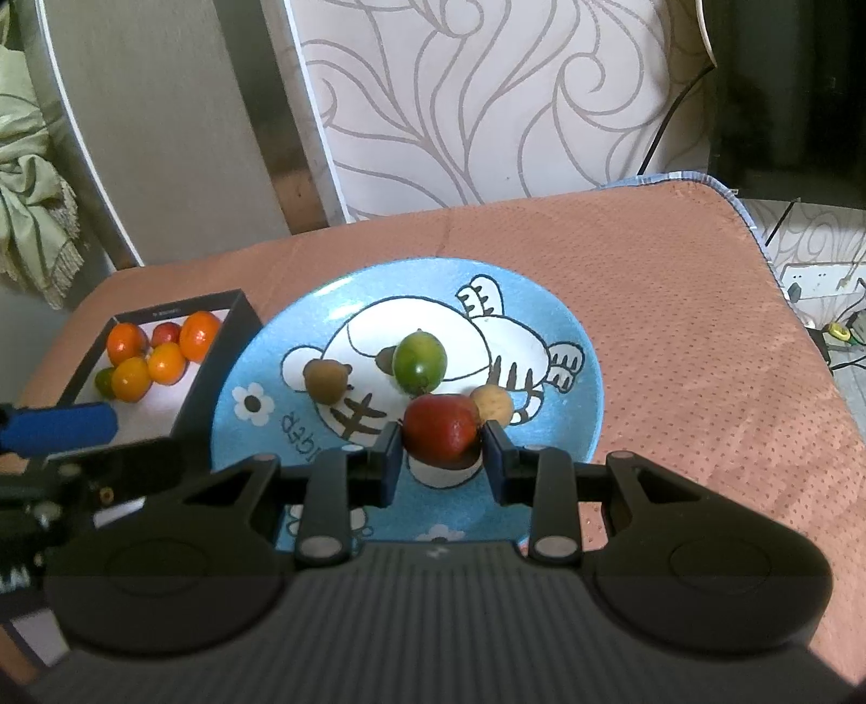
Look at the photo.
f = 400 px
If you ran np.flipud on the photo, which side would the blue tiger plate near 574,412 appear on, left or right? Right.
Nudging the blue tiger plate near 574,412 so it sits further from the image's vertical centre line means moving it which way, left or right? Right.
